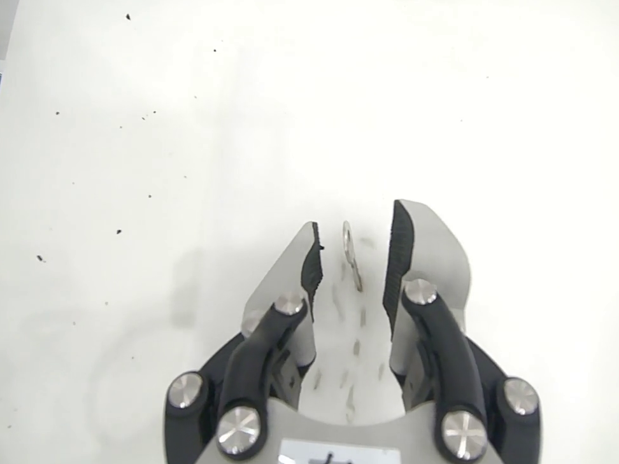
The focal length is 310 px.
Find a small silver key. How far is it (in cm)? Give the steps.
Location: (352, 261)
Opposite edges: (343, 222), (358, 291)
Size in pixels = sqrt((358 - 343)**2 + (291 - 222)**2) = 71 px
True size ~ 3.4 cm
Depth = focal length * true size / size in pixels = 310 * 3.4 / 71 = 14.8 cm
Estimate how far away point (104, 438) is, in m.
0.129
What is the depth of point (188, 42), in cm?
16.0
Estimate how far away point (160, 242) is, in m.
0.144
